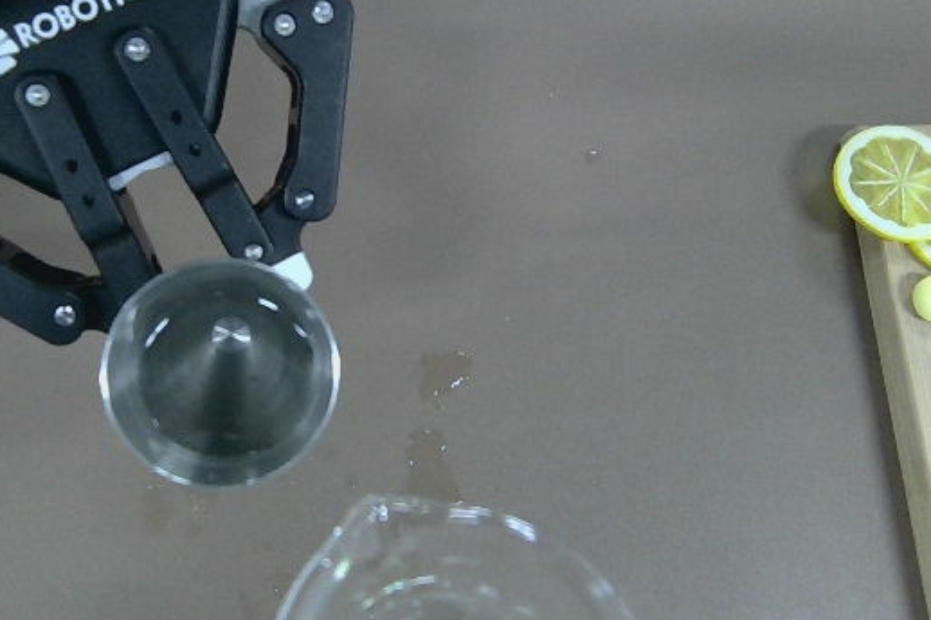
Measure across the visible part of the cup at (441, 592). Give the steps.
Actual size ≈ 14.1 cm
Edge pixels: (289, 592), (614, 592)
Size in the image = 614 − 289 = 325 px
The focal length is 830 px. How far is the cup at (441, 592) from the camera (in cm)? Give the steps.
Distance from the camera = focal length × actual size ÷ size in the image = 830 × 14.1 ÷ 325 = 36.0 cm
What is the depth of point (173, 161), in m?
0.21
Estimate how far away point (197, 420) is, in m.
0.17
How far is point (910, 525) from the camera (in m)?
0.38
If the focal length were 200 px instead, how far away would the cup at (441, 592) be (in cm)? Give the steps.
Distance from the camera = focal length × actual size ÷ size in the image = 200 × 14.1 ÷ 325 = 8.7 cm
